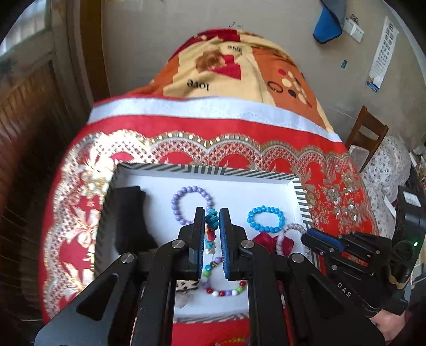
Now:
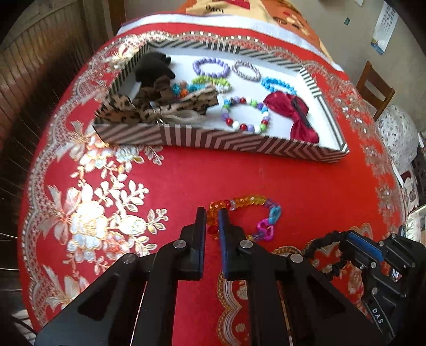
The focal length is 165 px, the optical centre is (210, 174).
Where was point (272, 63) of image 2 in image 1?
[262, 178]
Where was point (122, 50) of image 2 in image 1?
[94, 159]
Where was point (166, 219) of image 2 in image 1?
out of view
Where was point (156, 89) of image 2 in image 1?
hidden
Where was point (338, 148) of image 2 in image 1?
hidden
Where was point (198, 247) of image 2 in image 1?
on the gripper
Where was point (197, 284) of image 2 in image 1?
out of view
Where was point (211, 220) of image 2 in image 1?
out of view
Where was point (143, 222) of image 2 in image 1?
out of view
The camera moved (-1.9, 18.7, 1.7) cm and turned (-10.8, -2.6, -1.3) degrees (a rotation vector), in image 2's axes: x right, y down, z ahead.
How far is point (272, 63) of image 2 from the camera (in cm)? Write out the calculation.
Same point in image 1: (262, 178)
Lens distortion: too large to triangulate
Depth by eye: about 26.8 cm
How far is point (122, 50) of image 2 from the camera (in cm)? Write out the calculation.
Same point in image 1: (94, 159)
Lens distortion: too large to triangulate
Depth by eye: about 24.4 cm
